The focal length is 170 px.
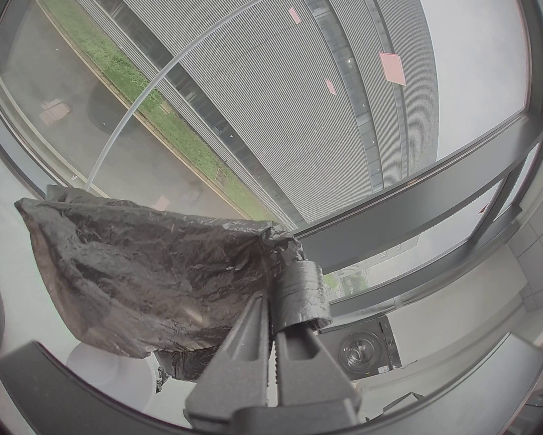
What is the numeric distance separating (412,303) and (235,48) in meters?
2.744

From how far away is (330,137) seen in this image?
0.804 metres

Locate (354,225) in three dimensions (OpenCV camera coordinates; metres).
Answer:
(0.285, 0.029, 0.561)

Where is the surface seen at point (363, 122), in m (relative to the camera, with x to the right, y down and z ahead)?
(0.474, -0.476, 0.737)

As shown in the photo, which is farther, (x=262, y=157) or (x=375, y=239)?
(x=262, y=157)

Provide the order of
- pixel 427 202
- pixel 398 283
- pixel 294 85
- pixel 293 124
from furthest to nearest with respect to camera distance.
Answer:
pixel 398 283 > pixel 293 124 > pixel 294 85 > pixel 427 202

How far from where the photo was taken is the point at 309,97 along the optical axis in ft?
2.129

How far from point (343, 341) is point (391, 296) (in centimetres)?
71.6

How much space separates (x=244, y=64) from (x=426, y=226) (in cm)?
88.8

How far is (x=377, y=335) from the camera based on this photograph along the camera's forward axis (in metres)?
1.432

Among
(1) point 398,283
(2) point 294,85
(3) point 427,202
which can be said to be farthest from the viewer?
(1) point 398,283

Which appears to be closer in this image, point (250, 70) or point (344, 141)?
point (250, 70)

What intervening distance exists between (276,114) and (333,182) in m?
0.538

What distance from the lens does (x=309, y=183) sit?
1013 millimetres

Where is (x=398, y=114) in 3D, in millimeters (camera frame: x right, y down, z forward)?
(695, -542, 706)

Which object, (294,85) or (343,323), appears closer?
(294,85)

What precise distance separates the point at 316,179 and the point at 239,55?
2.456 feet

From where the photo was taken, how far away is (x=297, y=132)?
2.554ft

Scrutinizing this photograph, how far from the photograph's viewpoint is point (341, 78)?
57.4cm

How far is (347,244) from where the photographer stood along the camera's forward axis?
1.772 ft

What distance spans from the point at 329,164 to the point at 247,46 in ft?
2.325

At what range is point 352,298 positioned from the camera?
1674 mm

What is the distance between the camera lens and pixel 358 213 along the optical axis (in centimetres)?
57.2
